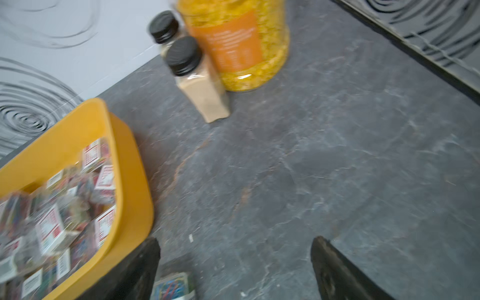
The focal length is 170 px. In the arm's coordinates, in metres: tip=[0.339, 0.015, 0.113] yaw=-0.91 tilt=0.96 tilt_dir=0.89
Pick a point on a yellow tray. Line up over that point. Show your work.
Yellow tray: pixel (90, 123)
Spot straight below the gripper: (264, 242)
Gap right in the image ≈ -0.286 m
Gap up in the image ≈ 0.169 m
Image right, in the arm's axes = (cos(yaw), sin(yaw)) = (cos(-0.91), sin(-0.91)) = (0.614, -0.790)
Image up, in the arm's axes = (-sin(yaw), cos(yaw)) = (0.790, 0.614)
Move = gap right · image right + gap up · image up = -0.286 · (0.614, -0.790) + 0.169 · (0.790, 0.614) = (-0.042, 0.330) m
Goal = tip + move = (0.339, 0.015) + (-0.042, 0.330) = (0.297, 0.345) m
Length of the move = √((-0.042)² + 0.330²) = 0.333 m
Already lined up (within 0.02 m)? 0.333 ≥ 0.02, so no
